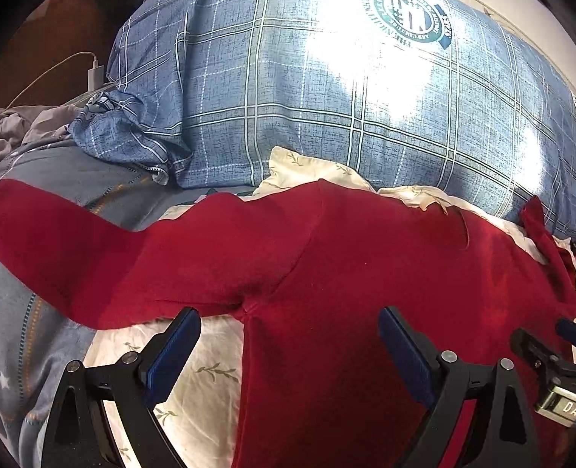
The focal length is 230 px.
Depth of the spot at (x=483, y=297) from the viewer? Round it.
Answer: The photo places the spot at (x=483, y=297) at a depth of 15 centimetres.
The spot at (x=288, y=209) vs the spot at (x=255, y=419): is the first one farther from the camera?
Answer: yes
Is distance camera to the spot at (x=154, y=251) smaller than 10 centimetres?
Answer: no
